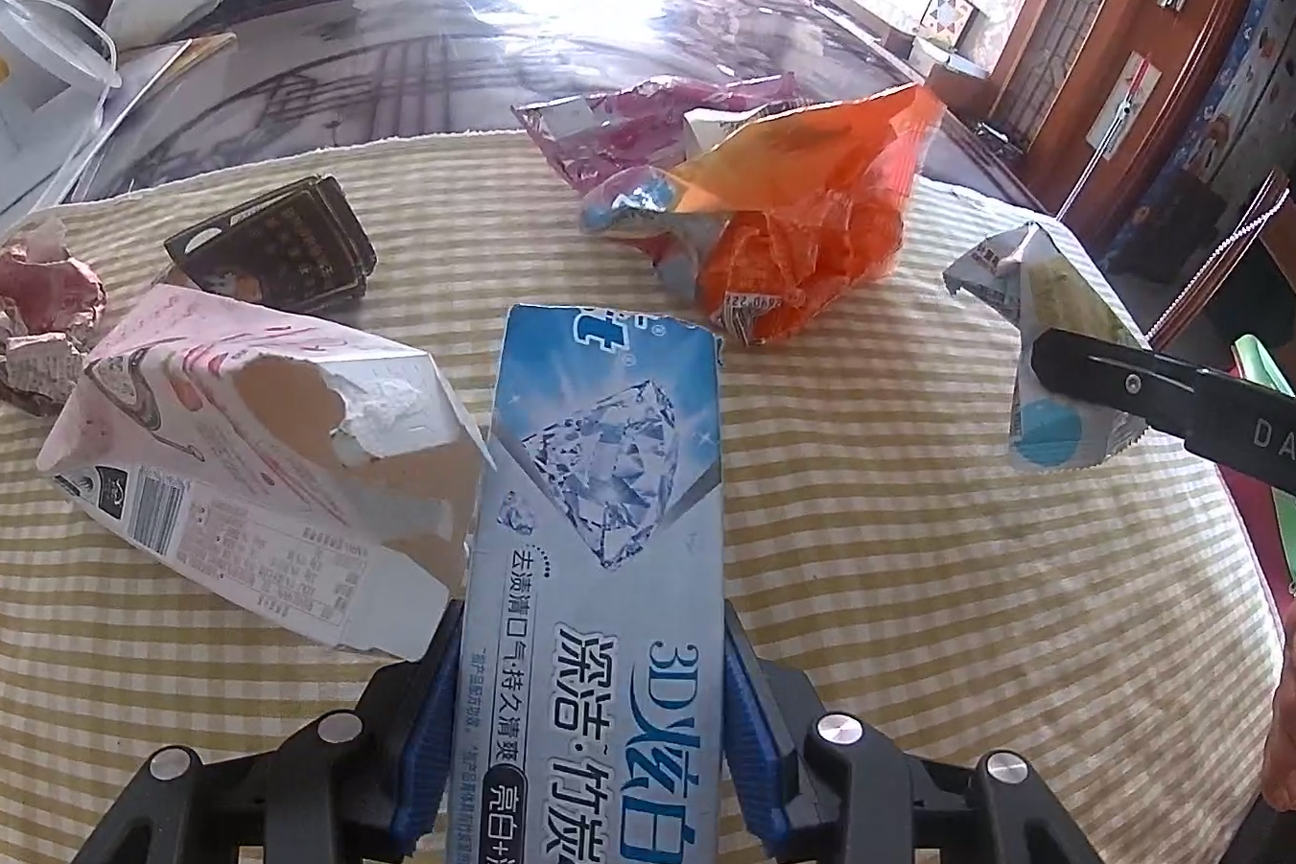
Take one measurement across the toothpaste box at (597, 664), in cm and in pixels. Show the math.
True size ≈ 4.6 cm
Opposite edges: (460, 655), (723, 673)
Apparent size = √((723 − 460)² + (673 − 655)²) = 264 px
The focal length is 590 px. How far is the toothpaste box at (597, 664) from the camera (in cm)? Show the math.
Depth = focal length × true size / apparent size = 590 × 4.6 / 264 = 10.3 cm
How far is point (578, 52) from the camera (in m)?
0.335
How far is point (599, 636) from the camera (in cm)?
9.9
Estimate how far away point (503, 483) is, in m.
0.112
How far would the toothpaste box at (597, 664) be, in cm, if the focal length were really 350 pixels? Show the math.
Depth = focal length × true size / apparent size = 350 × 4.6 / 264 = 6.1 cm
